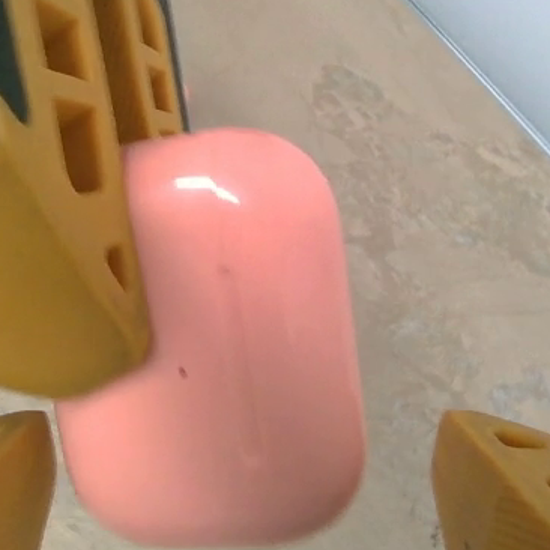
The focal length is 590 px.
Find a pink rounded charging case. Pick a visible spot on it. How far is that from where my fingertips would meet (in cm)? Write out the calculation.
Where the fingertips would meet: at (244, 439), depth: about 9.4 cm
Pink rounded charging case: at (224, 444), depth: about 7.5 cm
Ahead = object depth - fingertip depth = 7.5 - 9.4 = -1.9 cm
Right of the fingertips: about -0.3 cm
Down from the fingertips: about -0.6 cm
Distance = sqrt(ahead^2 + right^2 + down^2) = sqrt((-1.9)^2 + (-0.3)^2 + (-0.6)^2) = 2.0 cm
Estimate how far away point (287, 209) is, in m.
0.074
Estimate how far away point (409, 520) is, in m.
0.316
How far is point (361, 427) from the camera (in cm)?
8.0
